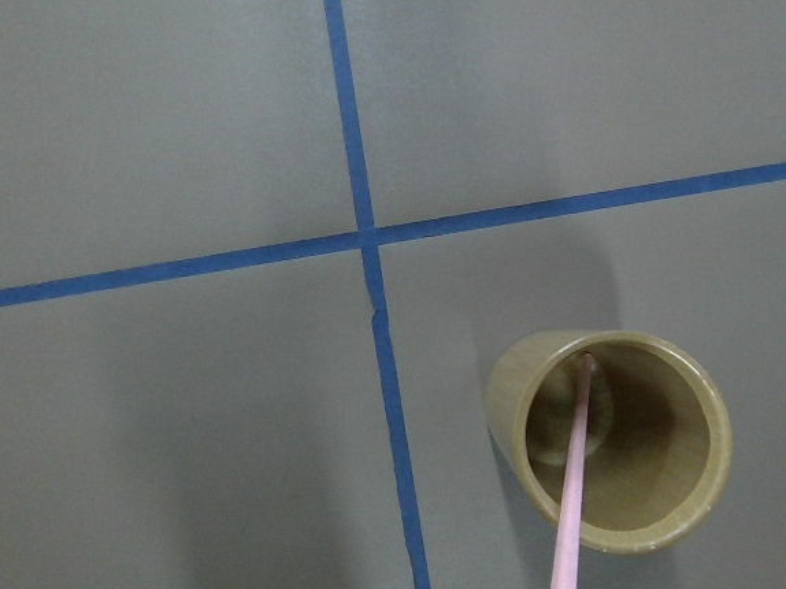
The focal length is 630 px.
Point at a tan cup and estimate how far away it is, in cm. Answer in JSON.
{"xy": [659, 423], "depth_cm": 29.2}
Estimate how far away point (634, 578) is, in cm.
35.8
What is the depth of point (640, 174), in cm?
37.4
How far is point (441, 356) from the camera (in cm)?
36.3
